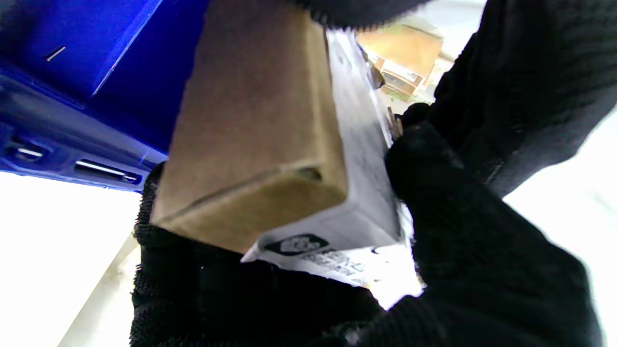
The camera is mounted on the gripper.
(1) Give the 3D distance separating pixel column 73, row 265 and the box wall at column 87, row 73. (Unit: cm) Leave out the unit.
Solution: 24.6
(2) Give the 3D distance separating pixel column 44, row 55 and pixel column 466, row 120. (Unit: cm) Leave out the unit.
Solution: 27.4
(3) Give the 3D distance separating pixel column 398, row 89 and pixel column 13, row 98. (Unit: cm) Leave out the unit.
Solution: 84.4
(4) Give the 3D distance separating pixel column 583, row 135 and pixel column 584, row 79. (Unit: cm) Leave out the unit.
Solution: 1.8
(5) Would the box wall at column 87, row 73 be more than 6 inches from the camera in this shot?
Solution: yes
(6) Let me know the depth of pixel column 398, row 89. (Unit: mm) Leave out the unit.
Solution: 791
